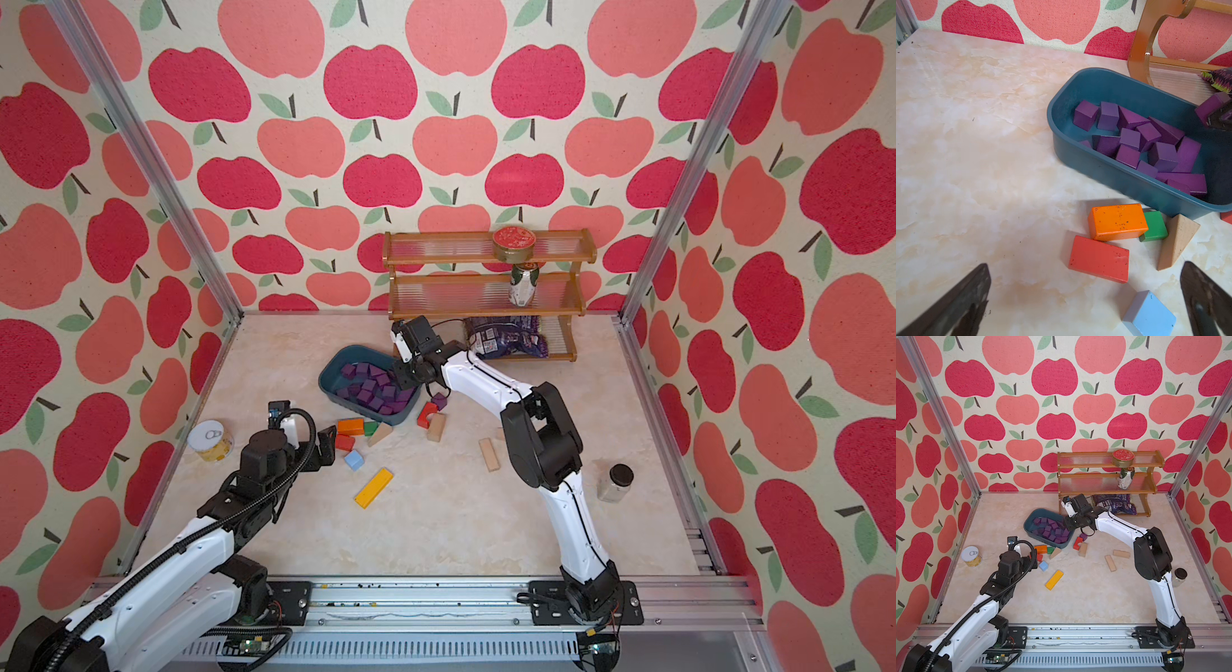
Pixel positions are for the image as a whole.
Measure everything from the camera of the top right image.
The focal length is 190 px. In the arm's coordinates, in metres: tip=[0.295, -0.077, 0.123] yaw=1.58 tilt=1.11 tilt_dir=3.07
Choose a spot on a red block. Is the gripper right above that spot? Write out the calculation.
Red block: at (1098, 258)
Where the gripper would land: (1065, 291)
Offset right in the image ≈ 0.031 m
Offset up in the image ≈ 0.025 m
Image right, in the arm's axes = (cos(yaw), sin(yaw)) = (cos(1.58), sin(1.58)) = (-0.009, 1.000)
Image up, in the arm's axes = (-sin(yaw), cos(yaw)) = (-1.000, -0.009)
Move = offset right × image right + offset up × image up = 0.031 × (-0.009, 1.000) + 0.025 × (-1.000, -0.009) = (-0.025, 0.031) m
Target = tip + move = (0.295, -0.077) + (-0.025, 0.031) = (0.270, -0.046) m
Distance to move = √((-0.025)² + 0.031²) = 0.040 m
Lined up (within 0.02 m)? 0.040 ≥ 0.02, so no
